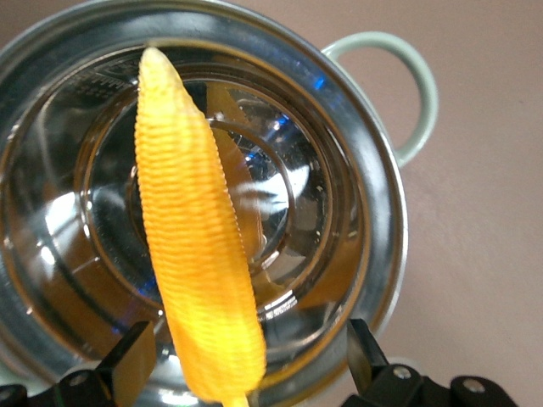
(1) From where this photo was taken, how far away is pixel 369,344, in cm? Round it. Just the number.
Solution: 12
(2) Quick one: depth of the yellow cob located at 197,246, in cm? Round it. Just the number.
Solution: 18
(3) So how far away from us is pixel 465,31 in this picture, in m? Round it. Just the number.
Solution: 0.26
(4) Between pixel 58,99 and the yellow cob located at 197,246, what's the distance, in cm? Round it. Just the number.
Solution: 12
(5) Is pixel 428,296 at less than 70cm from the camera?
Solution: Yes
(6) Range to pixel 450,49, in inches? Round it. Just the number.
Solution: 10
